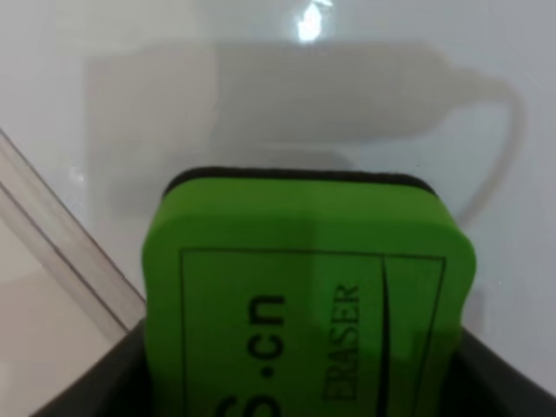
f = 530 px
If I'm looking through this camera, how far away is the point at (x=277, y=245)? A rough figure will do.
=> 87 millimeters
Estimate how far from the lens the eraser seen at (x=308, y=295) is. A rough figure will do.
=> 90 millimeters
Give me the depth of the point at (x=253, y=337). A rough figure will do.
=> 92 millimeters
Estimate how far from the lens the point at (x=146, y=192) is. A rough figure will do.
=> 177 millimeters
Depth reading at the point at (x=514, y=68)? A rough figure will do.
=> 176 millimeters
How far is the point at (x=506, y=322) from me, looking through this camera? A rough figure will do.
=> 215 millimeters
